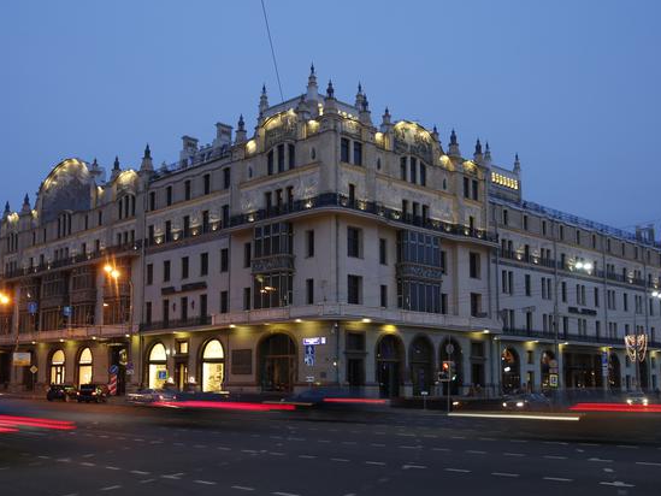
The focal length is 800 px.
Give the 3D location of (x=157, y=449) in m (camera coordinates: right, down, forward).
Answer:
(-4.97, 5.79, 22.77)

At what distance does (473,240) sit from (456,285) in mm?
4060

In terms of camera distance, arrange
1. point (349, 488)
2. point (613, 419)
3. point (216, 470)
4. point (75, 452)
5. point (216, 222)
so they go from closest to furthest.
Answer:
point (349, 488)
point (216, 470)
point (75, 452)
point (613, 419)
point (216, 222)

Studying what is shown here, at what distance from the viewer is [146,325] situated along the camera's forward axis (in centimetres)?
6716

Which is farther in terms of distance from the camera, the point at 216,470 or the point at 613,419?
the point at 613,419

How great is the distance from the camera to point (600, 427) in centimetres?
2622

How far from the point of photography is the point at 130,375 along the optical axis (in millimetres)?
67432

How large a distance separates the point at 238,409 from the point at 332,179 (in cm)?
2015

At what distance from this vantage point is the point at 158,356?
67.4 meters

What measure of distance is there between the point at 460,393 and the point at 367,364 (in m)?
11.4

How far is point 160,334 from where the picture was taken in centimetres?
6607

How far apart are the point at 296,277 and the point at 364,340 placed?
6.44 m

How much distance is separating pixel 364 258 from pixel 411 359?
851 centimetres

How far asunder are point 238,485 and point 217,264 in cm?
4756

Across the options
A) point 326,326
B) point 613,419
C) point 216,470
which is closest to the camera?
point 216,470

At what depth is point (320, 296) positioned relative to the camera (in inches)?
2133

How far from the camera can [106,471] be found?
705 inches

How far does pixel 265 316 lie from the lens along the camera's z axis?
5568cm

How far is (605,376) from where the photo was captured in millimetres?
73732

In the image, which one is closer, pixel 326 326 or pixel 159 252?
pixel 326 326

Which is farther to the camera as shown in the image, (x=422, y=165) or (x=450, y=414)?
(x=422, y=165)

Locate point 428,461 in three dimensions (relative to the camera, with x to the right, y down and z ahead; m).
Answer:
(2.37, 5.19, 19.42)

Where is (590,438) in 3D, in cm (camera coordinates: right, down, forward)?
(800, 587, 2472)
